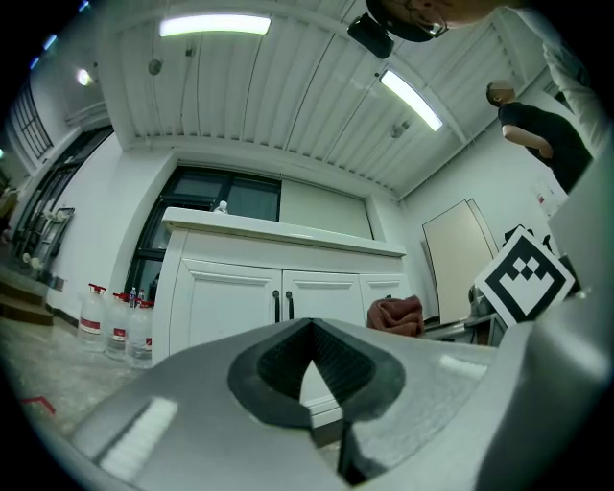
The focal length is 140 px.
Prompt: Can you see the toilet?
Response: no

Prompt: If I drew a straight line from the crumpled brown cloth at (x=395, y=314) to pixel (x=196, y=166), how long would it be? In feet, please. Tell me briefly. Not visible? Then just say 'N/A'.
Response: I get 9.5 feet.

